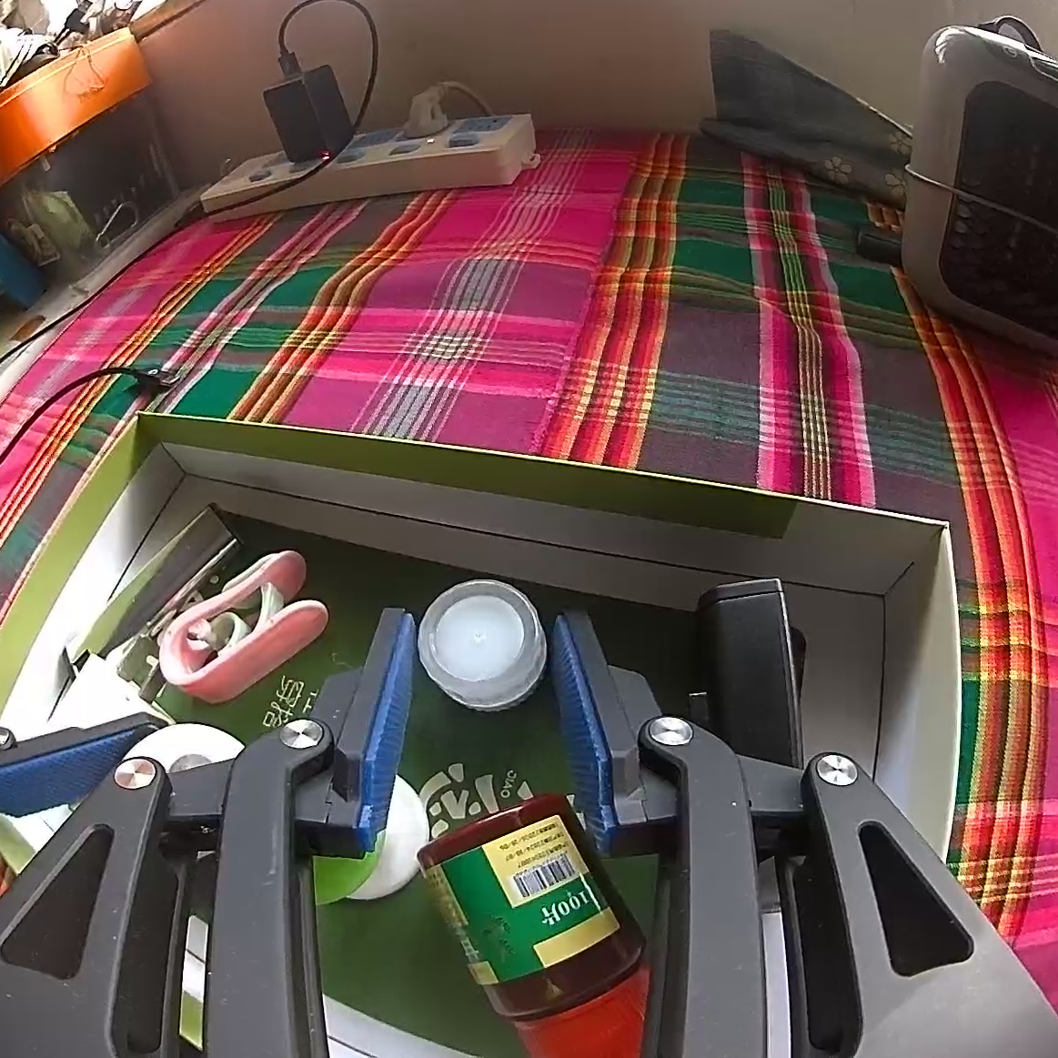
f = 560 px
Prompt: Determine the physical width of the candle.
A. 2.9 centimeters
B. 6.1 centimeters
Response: A. 2.9 centimeters

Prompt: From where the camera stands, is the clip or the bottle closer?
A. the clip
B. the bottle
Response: B. the bottle

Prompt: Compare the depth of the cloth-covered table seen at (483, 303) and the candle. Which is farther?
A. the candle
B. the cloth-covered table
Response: B. the cloth-covered table

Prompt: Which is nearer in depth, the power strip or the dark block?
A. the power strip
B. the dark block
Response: B. the dark block

